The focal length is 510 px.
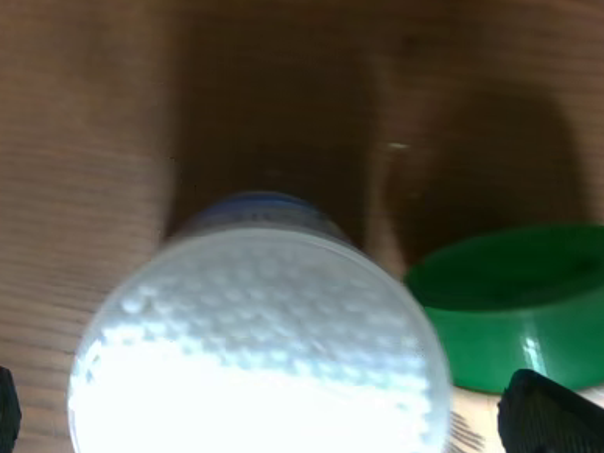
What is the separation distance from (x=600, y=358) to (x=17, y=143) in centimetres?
18.4

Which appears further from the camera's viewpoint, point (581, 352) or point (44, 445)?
point (44, 445)

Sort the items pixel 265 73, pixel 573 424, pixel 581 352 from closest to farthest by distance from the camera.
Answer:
pixel 573 424 < pixel 581 352 < pixel 265 73

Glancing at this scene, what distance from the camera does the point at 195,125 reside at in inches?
6.74

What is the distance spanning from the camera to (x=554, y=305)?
125mm

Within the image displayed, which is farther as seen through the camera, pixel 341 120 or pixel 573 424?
pixel 341 120

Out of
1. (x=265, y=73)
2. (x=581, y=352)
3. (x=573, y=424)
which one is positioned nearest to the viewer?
(x=573, y=424)

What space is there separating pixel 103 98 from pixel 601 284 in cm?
15.5

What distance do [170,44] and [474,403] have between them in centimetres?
14.3

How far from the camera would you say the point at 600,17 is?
6.94 inches

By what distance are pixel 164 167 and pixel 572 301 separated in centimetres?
12.7

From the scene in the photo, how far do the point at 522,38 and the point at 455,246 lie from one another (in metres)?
0.073

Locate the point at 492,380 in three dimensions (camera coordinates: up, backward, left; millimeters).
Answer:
(-40, -136, -49)

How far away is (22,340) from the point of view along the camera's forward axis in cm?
18.0

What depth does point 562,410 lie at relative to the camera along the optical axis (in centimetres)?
8.1

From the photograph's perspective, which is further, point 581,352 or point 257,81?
point 257,81

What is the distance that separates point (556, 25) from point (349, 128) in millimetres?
76

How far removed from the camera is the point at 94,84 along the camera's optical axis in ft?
0.542

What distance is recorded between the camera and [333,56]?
171mm

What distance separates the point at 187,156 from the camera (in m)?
0.173

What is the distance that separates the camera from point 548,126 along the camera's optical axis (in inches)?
7.18

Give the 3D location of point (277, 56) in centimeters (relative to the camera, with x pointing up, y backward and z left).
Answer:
(5.7, -16.9, 0.8)

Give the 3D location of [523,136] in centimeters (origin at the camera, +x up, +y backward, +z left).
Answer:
(3.1, -18.2, -7.6)
